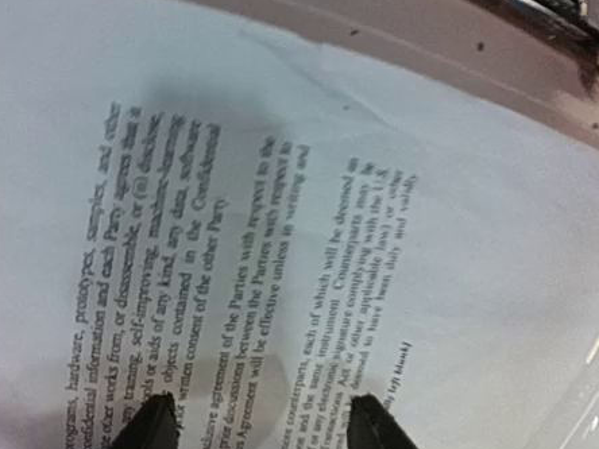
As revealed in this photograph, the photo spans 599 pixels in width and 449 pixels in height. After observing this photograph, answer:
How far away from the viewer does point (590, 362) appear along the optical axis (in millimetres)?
169

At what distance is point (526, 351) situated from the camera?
149 millimetres

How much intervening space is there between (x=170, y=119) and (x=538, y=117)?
11.9 centimetres

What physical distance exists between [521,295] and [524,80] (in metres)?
0.072

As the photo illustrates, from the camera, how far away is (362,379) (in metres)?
0.122

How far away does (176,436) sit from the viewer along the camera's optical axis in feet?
0.328

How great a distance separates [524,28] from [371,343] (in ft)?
0.376

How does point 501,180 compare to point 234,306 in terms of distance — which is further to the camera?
point 501,180

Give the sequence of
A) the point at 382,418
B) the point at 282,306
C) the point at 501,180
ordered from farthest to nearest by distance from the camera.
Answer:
the point at 501,180, the point at 282,306, the point at 382,418

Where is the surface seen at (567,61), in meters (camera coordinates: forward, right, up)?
(0.145, 0.102, 0.058)

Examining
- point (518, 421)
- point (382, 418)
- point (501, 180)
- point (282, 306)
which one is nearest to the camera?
point (382, 418)

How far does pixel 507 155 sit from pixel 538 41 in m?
0.047

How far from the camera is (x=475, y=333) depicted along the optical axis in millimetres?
137

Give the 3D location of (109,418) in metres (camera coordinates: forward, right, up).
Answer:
(0.097, -0.044, -0.048)

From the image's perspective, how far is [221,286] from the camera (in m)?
0.103

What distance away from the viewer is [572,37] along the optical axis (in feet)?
0.481

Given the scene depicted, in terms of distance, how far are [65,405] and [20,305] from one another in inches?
1.04

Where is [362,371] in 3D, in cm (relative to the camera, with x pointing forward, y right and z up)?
(12.1, 1.7, -4.0)

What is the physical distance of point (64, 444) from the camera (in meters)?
0.094

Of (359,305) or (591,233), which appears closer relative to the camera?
(359,305)

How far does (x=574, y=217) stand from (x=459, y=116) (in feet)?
0.225

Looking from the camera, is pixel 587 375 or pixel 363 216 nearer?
pixel 363 216

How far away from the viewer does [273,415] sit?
11.3cm
